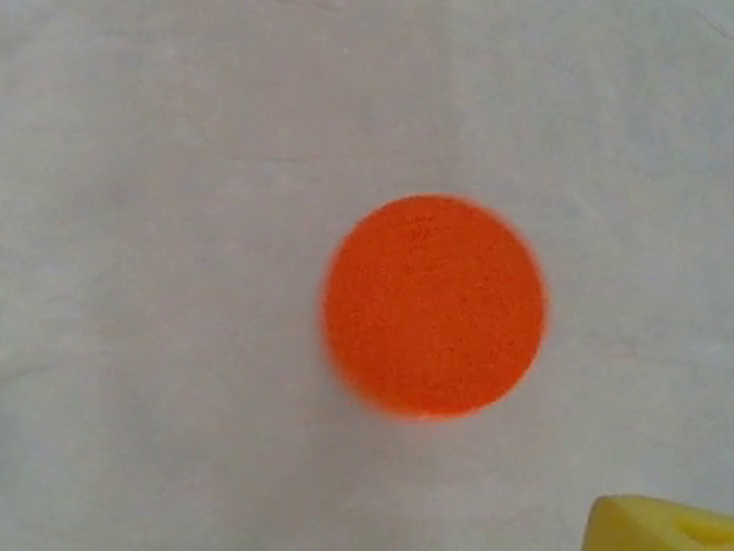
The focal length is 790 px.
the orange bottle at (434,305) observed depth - 18.1 cm.
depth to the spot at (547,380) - 29.0 cm.
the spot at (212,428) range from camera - 28.4 cm.
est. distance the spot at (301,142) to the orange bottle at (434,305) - 14.1 cm.
